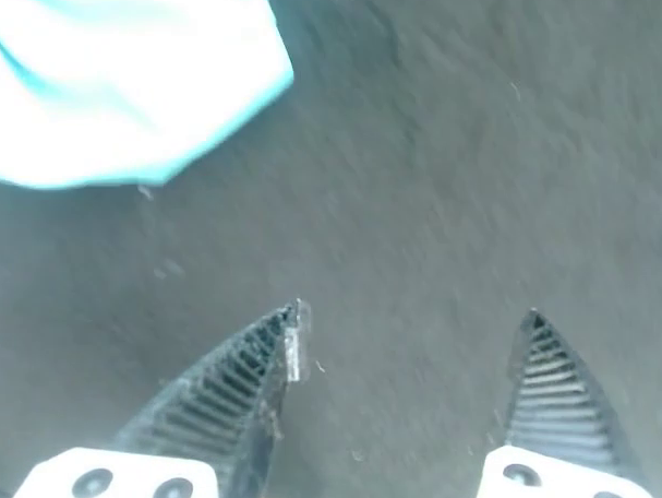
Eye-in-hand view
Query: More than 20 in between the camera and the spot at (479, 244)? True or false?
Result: False.
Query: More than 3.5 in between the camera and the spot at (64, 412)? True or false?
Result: True.
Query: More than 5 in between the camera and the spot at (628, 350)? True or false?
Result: True.
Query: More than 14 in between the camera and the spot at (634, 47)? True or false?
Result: False.
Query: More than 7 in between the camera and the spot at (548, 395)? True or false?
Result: False.
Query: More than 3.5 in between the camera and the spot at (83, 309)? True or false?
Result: True.
